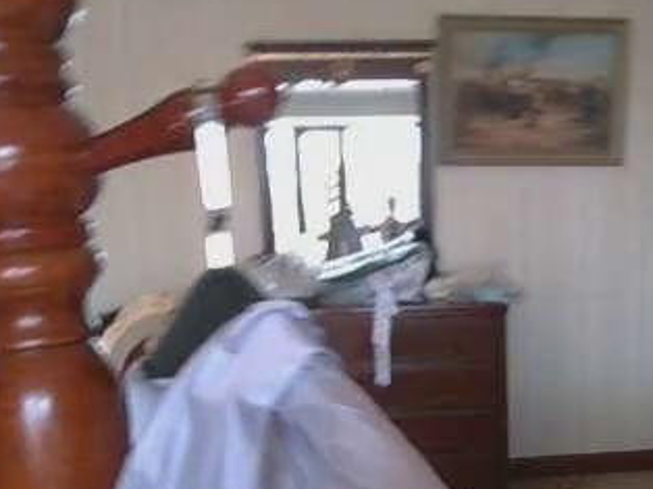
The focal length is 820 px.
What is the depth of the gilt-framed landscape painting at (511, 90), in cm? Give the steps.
Real span ≈ 82.7 cm
Edges: (433, 89), (624, 93)
Span in pixels = sqrt((624 - 433)^2 + (93 - 89)^2) = 191 px
Distance from the camera = focal length * real span / span in pixels = 820 * 82.7 / 191 = 355.0 cm
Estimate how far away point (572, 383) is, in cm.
373.7
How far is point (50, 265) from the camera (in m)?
0.43
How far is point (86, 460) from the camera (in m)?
0.45
